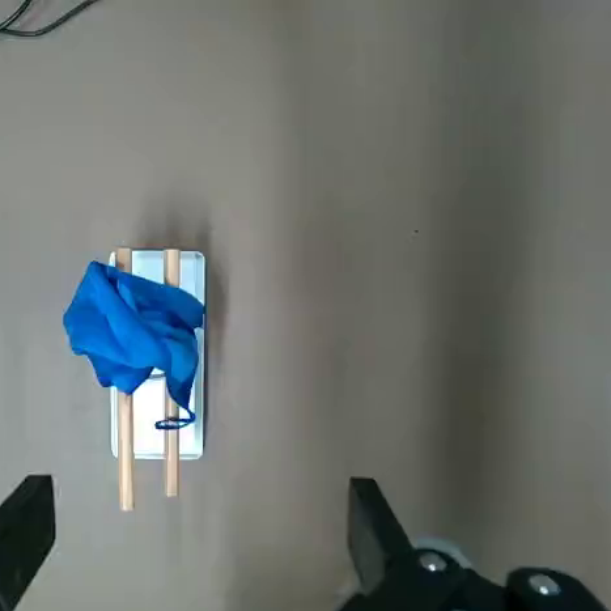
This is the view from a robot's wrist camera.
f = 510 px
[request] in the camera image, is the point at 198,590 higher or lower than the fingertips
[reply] Lower.
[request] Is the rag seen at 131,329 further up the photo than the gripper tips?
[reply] Yes.
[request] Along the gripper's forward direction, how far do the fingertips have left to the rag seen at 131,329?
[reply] 25.0 cm.
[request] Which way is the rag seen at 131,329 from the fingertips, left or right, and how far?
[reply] Left: 7.5 cm.
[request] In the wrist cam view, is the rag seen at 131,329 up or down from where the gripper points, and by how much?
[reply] Up: 1.3 cm.
